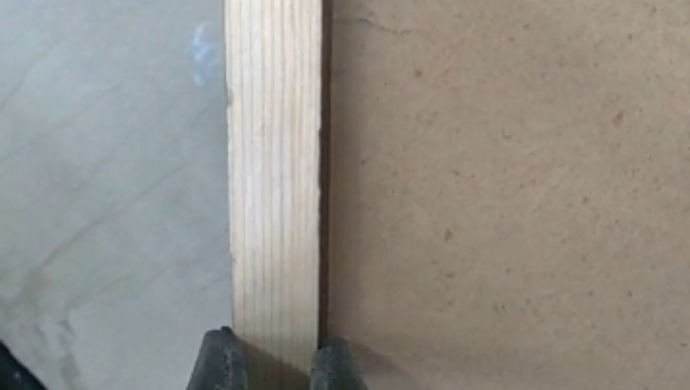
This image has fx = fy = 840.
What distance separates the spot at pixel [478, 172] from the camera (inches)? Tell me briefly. The spot at pixel [478, 172] is at a depth of 5.7in.
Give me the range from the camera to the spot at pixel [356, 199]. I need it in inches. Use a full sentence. The camera sees the spot at pixel [356, 199] at a depth of 5.8in.
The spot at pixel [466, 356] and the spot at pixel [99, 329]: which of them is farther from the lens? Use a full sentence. Measured from the camera, the farther of the spot at pixel [466, 356] and the spot at pixel [99, 329] is the spot at pixel [99, 329].
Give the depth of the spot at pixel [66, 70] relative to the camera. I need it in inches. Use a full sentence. Relative to the camera, the spot at pixel [66, 70] sits at a depth of 12.9in.
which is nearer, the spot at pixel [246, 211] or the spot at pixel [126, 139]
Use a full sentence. Between the spot at pixel [246, 211] and the spot at pixel [126, 139], the one that comes first in depth is the spot at pixel [246, 211].
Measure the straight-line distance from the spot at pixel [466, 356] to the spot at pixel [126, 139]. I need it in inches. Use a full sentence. Taking depth into account, the spot at pixel [466, 356] and the spot at pixel [126, 139] are 8.2in apart.
